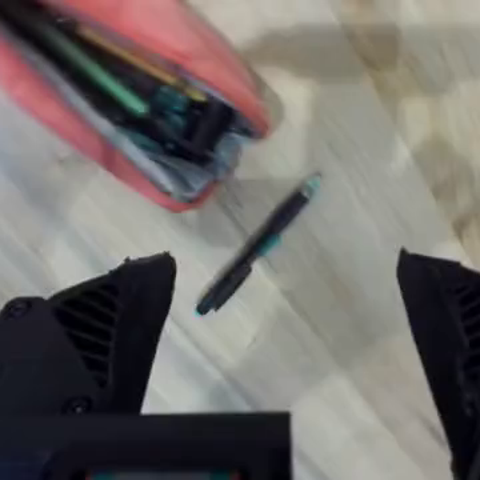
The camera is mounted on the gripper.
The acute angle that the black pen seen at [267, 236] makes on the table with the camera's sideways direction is 53 degrees.
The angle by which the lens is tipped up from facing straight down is 24 degrees.
